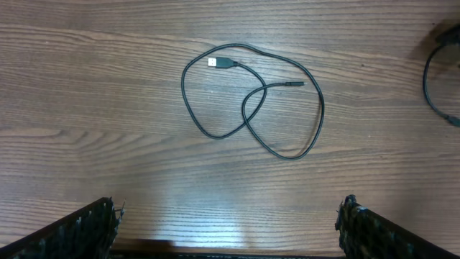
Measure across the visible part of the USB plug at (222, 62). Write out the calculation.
Actual size ≈ 4.4 cm
Opposite edges: (208, 62), (236, 62)
Size in the image = 236 − 208 = 28 px
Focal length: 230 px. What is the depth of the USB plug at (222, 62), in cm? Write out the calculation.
Depth = focal length × actual size / size in the image = 230 × 4.4 / 28 = 36.1 cm
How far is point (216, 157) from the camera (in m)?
0.40
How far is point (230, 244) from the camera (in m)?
0.41
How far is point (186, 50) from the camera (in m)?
0.38
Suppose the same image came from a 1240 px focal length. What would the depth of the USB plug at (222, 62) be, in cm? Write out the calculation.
Depth = focal length × actual size / size in the image = 1240 × 4.4 / 28 = 194.9 cm
